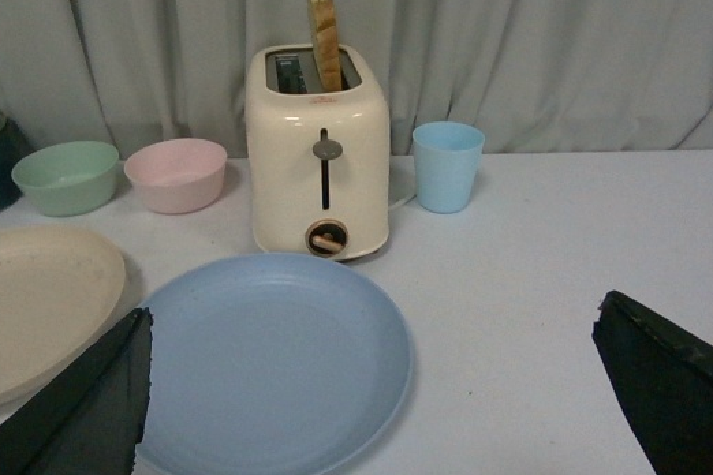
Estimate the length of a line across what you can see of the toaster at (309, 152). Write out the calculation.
Actual span ≈ 12.5 cm
Endpoints: (249, 152), (388, 152)
Span in pixels = 388 - 249 = 139 px
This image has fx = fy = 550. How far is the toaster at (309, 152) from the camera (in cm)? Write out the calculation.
Distance from the camera = focal length · actual span / span in pixels = 550 · 12.5 / 139 = 49.5 cm
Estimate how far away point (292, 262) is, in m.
0.50
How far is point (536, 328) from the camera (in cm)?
45.3
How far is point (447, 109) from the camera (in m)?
0.67
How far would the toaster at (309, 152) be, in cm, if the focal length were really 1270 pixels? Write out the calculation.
Distance from the camera = focal length · actual span / span in pixels = 1270 · 12.5 / 139 = 114.2 cm
